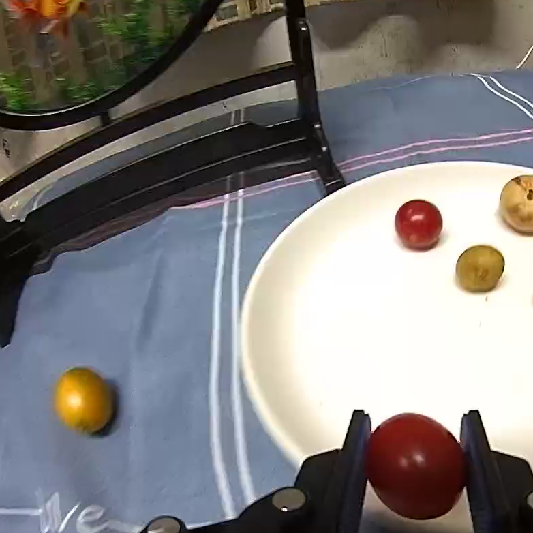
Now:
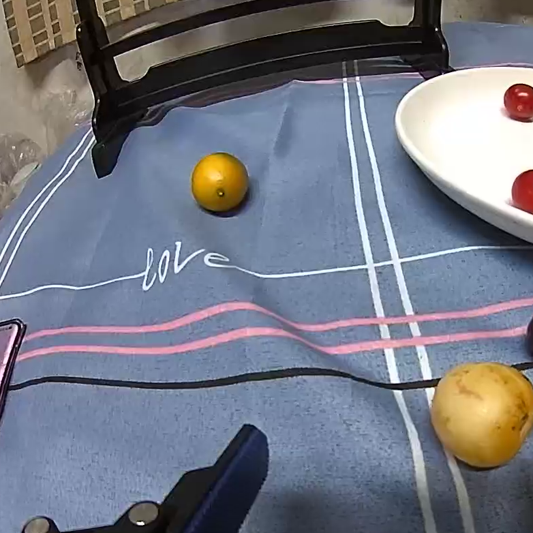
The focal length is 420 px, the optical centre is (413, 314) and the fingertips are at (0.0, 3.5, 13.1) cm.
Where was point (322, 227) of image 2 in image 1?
[183, 466]
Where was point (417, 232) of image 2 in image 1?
[274, 481]
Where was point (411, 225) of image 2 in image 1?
[268, 469]
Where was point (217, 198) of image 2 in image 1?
[82, 428]
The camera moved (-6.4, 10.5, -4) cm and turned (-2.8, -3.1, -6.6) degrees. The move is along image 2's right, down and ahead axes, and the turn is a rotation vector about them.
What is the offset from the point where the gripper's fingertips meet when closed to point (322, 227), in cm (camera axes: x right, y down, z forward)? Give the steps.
Same point in image 1: (183, 466)
Lens distortion: too large to triangulate
Estimated depth: about 23.0 cm
Right of the camera: about -5.1 cm
Down from the camera: about -4.9 cm
Offset = (right, down, depth) - fingertips = (-5.1, -4.9, 23.0) - (0.0, 3.5, 13.1) = (-5.1, -8.4, 9.9) cm
If I closed now, would that point be between the fingertips? no
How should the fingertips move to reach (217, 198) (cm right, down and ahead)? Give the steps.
Same point in image 1: (82, 428)
Lens distortion: too large to triangulate
Estimated depth: about 22.9 cm
Right of the camera: about -11.9 cm
Down from the camera: about -7.1 cm
Offset = (right, down, depth) - fingertips = (-11.9, -7.1, 22.9) - (0.0, 3.5, 13.1) = (-11.9, -10.6, 9.8) cm
If I closed now, would that point be between the fingertips? no
